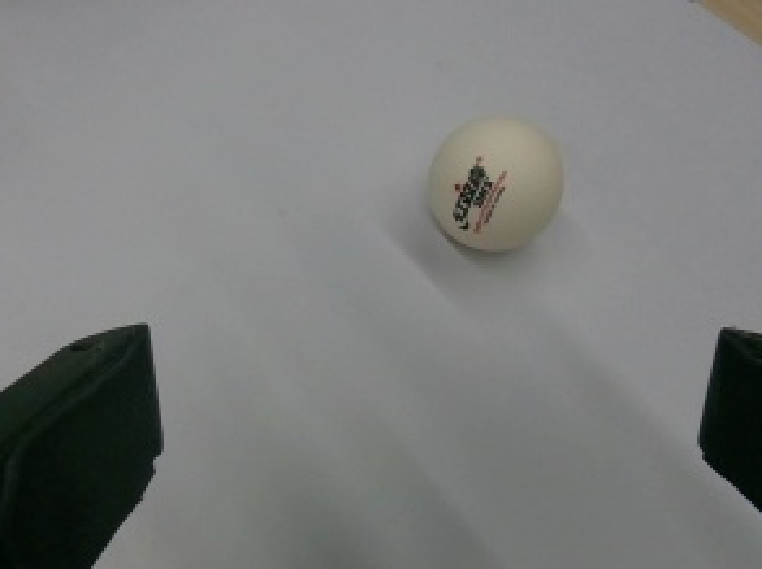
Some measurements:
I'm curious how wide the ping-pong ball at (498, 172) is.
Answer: approximately 3.7 cm
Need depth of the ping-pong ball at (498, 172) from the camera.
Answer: approximately 15.2 cm
